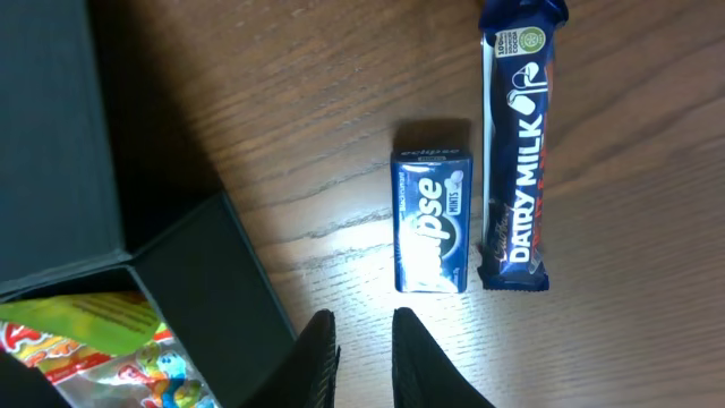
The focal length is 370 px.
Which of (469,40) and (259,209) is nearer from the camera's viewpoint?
(469,40)

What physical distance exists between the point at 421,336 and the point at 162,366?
0.243 metres

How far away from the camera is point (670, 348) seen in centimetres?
22.1

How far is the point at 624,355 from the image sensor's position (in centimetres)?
22.7

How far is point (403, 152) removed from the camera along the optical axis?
0.186 metres

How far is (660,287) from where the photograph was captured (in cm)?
20.7

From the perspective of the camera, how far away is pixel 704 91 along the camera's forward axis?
0.548 ft

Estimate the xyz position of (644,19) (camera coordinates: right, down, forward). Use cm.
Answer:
(12.5, -8.0, 15.9)

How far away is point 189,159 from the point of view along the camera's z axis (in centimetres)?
21.1

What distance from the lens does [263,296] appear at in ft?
0.752

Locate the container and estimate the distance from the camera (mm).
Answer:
(215, 265), 192 mm

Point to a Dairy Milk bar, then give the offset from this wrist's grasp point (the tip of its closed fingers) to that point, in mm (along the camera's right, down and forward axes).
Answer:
[518,147], offset (70, -59, 65)

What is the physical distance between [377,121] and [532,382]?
20.2 centimetres

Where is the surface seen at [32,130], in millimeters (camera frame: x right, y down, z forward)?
(-140, -31, 156)

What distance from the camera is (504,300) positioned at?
8.75 inches

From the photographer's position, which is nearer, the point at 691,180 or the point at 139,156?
the point at 691,180

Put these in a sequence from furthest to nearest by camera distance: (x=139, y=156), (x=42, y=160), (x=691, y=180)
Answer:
1. (x=139, y=156)
2. (x=691, y=180)
3. (x=42, y=160)

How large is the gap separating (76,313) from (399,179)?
197 millimetres

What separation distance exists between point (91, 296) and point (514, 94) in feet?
0.844
